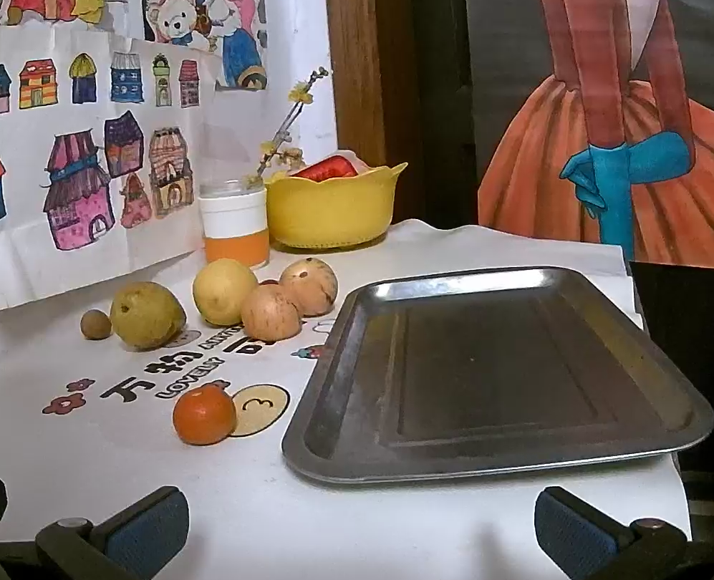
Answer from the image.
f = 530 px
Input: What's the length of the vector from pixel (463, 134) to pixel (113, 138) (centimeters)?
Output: 67.6
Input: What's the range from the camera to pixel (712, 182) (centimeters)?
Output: 82.9
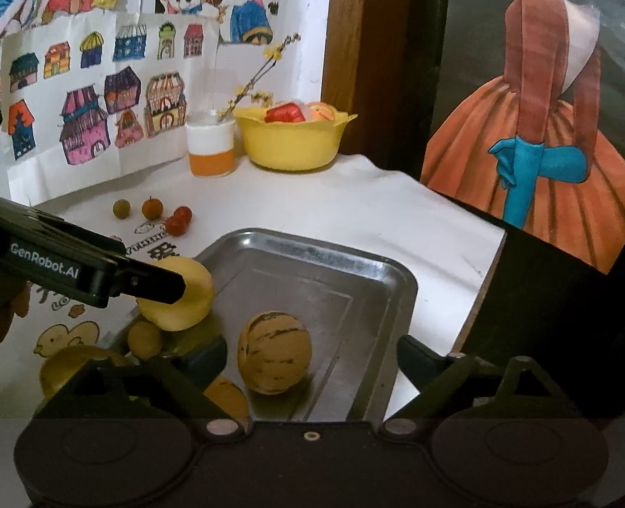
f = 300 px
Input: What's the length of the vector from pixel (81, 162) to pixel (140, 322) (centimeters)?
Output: 31.1
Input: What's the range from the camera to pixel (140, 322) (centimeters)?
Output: 19.7
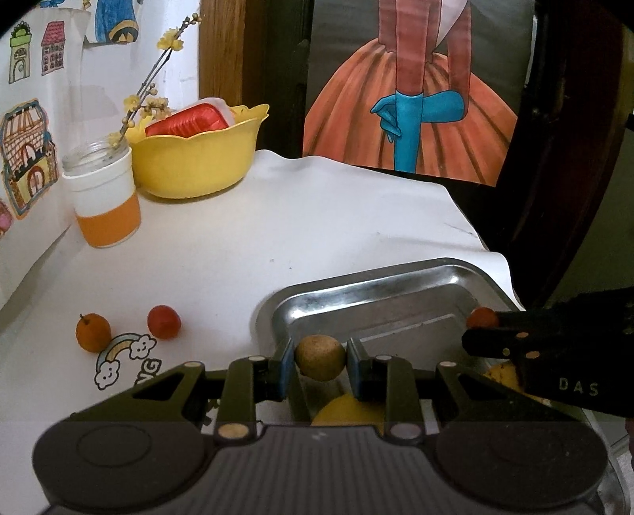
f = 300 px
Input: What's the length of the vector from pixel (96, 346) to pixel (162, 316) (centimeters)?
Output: 6.0
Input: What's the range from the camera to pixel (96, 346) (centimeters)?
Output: 16.2
